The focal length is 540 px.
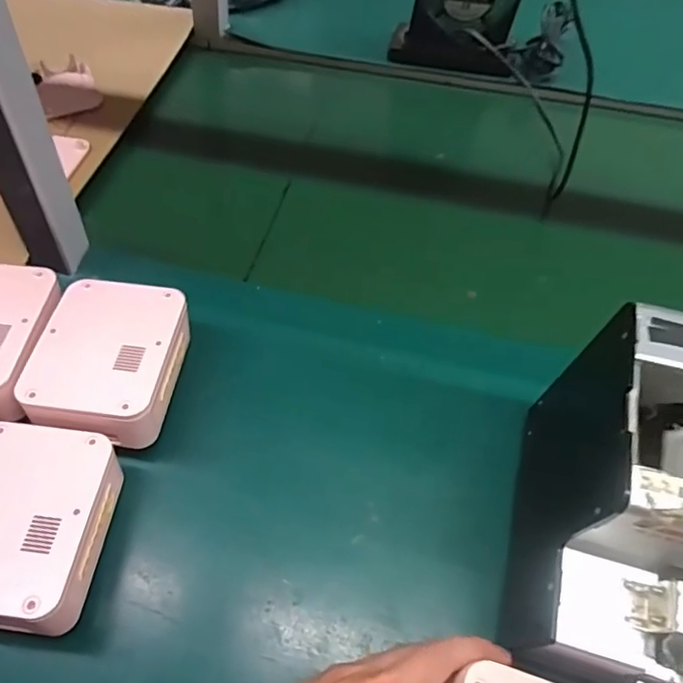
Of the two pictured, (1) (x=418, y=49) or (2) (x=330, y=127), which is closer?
(1) (x=418, y=49)

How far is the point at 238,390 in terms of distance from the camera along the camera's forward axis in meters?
0.435

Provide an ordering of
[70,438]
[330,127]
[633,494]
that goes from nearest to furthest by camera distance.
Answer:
[633,494], [70,438], [330,127]

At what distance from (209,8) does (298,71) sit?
0.494ft

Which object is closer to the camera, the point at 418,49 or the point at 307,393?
the point at 307,393

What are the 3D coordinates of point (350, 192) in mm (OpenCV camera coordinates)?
(3, -157, 627)

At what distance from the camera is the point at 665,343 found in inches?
12.39

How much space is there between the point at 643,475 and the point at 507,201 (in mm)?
448

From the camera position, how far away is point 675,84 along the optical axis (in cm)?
79.3

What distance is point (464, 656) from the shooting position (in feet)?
0.972

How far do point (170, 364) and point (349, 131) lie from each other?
1.857 feet

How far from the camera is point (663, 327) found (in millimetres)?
319

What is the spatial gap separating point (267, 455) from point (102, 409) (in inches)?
5.74

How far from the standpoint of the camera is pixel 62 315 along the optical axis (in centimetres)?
40.1

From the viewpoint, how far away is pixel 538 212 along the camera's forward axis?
0.644 meters

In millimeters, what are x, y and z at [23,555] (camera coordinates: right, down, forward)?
(-193, 129, 291)

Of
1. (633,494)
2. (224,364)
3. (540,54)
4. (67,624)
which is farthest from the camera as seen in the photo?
(540,54)

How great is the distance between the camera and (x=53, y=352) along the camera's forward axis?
1.238 feet

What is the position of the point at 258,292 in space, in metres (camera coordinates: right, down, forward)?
(-0.078, -0.042, 0.494)

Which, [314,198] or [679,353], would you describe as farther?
[314,198]

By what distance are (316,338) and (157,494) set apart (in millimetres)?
184

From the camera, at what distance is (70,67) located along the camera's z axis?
0.664 m

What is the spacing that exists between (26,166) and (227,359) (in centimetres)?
20.8
